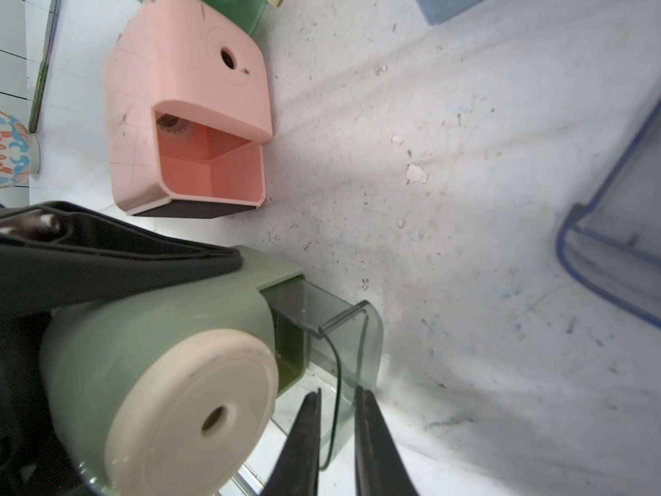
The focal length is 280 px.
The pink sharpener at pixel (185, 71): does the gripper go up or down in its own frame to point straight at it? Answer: up
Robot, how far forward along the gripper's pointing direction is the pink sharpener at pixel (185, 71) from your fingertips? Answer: roughly 6.0 cm
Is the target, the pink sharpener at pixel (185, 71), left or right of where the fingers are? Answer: left
